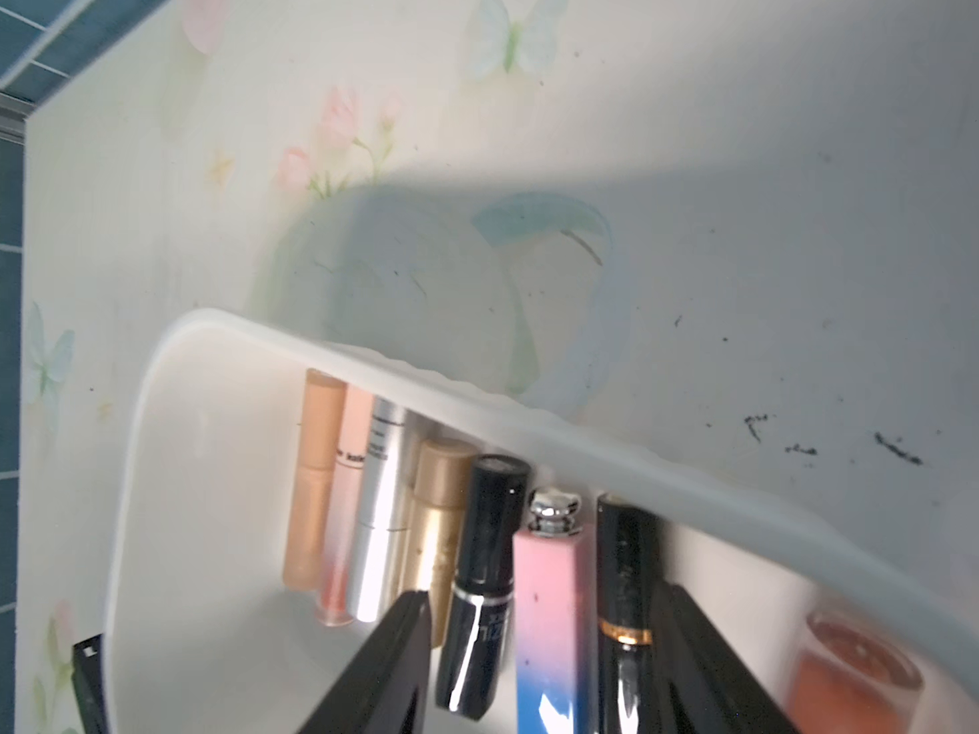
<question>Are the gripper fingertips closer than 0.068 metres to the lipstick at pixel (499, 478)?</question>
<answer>yes</answer>
